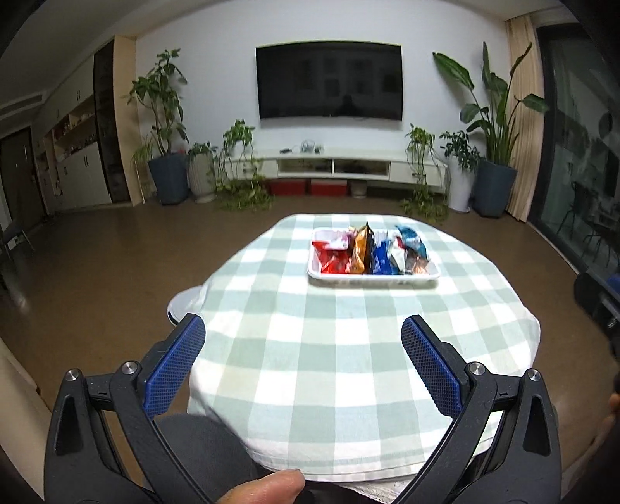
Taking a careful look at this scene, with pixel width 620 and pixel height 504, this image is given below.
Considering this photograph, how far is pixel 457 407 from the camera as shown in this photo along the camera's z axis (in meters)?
0.05

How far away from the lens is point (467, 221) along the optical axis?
1746 mm

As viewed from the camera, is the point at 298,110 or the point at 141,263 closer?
the point at 141,263

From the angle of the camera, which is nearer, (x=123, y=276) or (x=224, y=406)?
(x=224, y=406)

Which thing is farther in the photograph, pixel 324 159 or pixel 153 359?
pixel 324 159

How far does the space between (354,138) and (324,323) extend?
2.17m

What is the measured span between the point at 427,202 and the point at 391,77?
48.44 inches

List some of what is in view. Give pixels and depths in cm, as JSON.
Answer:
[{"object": "light blue packet", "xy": [410, 240], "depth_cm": 44.8}, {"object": "orange packet", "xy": [359, 251], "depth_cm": 44.5}, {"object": "white tray", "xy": [372, 279], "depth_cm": 41.2}, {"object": "dark blue packet", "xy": [382, 258], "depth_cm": 43.9}, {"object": "bench", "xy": [348, 367], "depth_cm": 27.7}, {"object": "red packet", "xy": [331, 259], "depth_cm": 46.8}]

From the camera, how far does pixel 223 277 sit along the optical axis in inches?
17.52

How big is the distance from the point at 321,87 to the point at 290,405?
92.52 inches

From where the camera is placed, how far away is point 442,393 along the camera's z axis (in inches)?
2.58

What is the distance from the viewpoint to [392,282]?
0.41 metres

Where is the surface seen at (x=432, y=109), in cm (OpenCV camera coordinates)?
(123.6, -132.6, 177.5)

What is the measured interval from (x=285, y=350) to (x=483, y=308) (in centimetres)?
35.5

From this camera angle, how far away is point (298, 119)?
2.10m

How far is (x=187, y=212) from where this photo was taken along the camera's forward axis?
6.871 ft

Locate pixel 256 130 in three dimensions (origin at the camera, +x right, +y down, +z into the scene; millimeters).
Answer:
(-483, -1174, 2186)

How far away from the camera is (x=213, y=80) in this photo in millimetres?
1929
